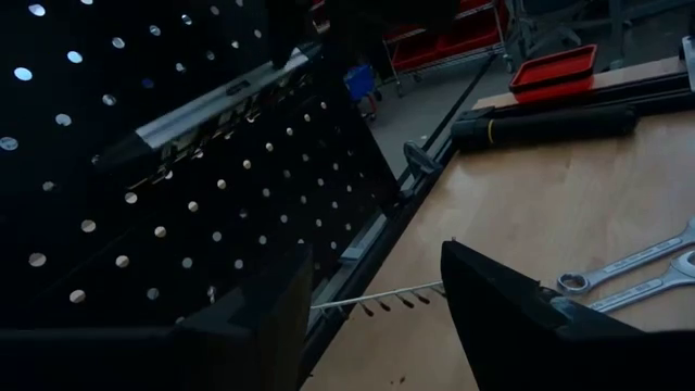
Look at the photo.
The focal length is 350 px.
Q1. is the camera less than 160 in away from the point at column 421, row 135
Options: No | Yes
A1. Yes

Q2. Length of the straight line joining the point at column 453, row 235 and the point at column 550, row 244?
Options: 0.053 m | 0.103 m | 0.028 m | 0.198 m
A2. 0.103 m

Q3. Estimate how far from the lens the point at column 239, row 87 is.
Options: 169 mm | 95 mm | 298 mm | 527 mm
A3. 298 mm

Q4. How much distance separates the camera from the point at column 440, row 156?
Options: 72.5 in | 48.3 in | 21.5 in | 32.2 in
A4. 21.5 in

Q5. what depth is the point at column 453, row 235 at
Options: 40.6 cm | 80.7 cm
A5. 40.6 cm

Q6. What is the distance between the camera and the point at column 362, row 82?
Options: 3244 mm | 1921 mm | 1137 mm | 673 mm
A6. 3244 mm

